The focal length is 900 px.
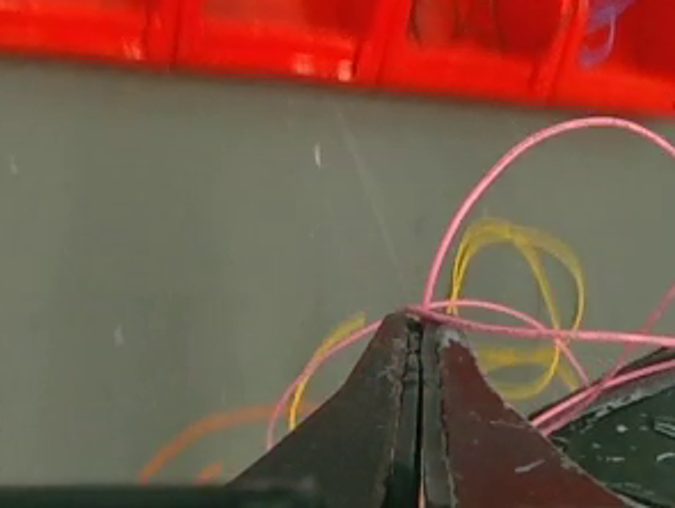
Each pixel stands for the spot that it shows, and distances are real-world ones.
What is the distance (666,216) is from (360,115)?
9.17 inches

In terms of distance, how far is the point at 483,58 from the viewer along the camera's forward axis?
0.552m

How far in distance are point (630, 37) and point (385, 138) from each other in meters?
0.228

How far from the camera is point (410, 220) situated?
1.797 feet

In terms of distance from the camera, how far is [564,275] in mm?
568

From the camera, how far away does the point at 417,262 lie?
53.8cm

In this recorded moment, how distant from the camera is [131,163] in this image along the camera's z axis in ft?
1.654

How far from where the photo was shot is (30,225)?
18.65 inches

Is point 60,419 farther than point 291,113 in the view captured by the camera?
No

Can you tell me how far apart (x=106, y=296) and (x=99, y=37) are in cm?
14.0

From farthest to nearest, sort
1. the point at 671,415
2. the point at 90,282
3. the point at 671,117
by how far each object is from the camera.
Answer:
the point at 671,117, the point at 90,282, the point at 671,415

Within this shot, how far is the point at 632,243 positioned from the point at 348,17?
244 millimetres

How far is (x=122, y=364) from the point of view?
0.462 m

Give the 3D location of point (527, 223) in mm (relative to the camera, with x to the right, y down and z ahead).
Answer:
(124, -20, 575)

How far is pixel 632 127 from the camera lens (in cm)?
62.6

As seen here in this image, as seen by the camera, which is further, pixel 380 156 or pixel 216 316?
pixel 380 156

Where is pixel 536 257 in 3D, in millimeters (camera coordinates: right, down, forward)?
(128, 2, 567)

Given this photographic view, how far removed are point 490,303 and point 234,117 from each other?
0.624ft

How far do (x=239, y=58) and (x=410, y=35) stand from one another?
0.138 metres

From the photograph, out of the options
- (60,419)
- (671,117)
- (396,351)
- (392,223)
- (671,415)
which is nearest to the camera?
(396,351)

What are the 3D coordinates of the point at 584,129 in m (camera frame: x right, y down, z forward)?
(0.176, -0.089, 0.623)

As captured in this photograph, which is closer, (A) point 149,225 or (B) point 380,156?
(A) point 149,225

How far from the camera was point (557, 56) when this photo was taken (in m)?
0.562
